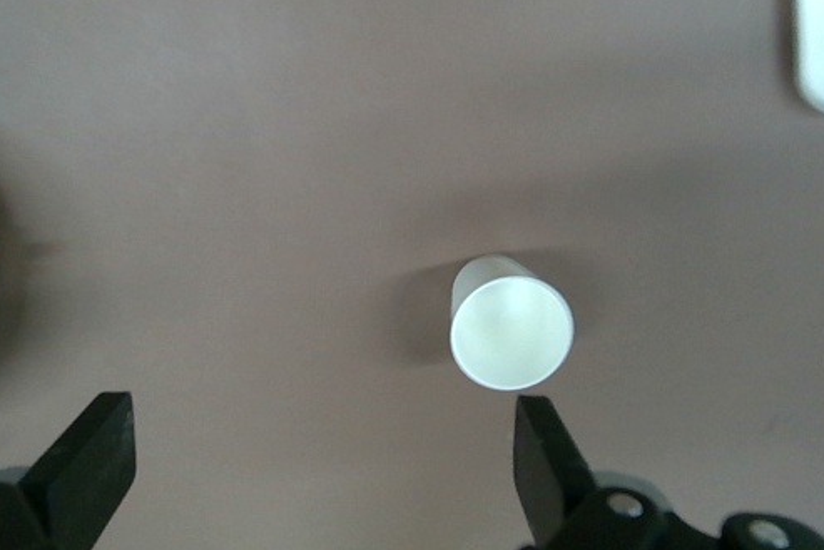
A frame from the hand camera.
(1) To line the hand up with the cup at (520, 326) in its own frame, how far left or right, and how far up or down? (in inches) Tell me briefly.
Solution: It's 4.5 in to the right and 2.2 in down.
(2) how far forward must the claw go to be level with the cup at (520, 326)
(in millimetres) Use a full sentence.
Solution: The forward distance from the fingertips along the gripper's pointing direction to the cup at (520, 326) is 263 mm.
